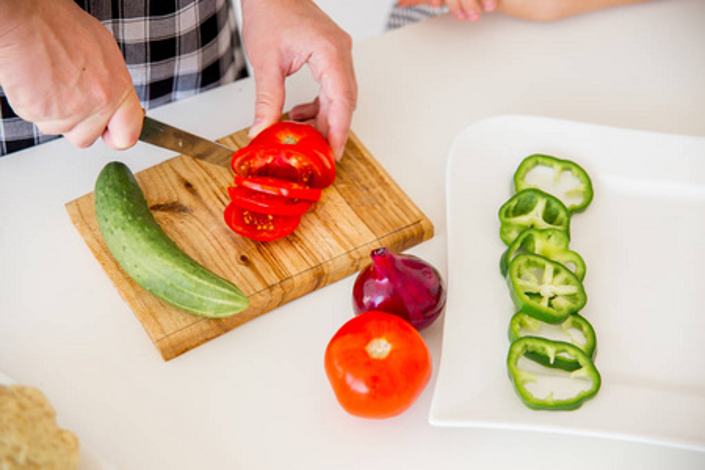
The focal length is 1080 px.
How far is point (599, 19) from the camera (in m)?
1.126
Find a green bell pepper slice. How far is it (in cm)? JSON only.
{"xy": [531, 378], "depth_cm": 78.8}
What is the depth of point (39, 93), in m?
0.783
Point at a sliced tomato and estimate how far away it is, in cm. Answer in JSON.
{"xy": [287, 155], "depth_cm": 90.4}
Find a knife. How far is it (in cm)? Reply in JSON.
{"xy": [182, 141], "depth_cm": 88.6}
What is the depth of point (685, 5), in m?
1.134
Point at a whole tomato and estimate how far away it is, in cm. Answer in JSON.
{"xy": [378, 365], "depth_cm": 75.7}
